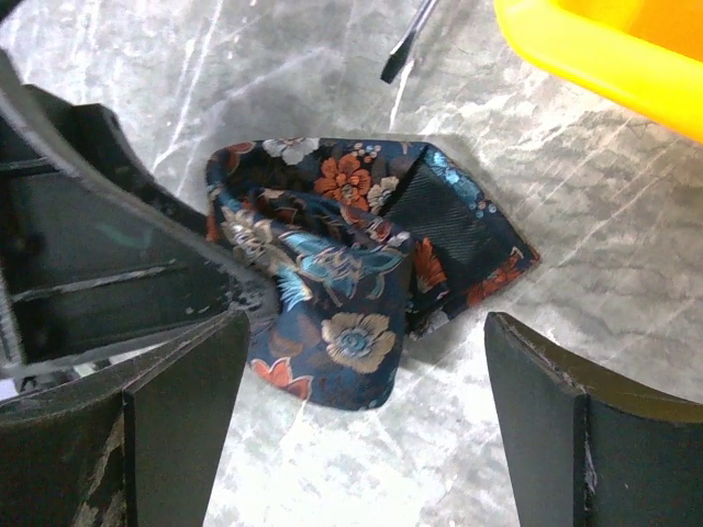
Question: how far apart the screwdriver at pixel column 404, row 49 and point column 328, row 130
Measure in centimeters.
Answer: 5.6 centimeters

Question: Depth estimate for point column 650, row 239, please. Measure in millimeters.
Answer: 141 millimeters

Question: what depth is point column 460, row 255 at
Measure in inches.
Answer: 7.0 inches

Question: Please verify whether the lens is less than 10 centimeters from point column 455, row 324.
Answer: No

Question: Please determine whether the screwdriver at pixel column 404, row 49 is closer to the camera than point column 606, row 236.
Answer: No

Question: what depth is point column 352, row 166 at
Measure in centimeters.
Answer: 19.6 centimeters

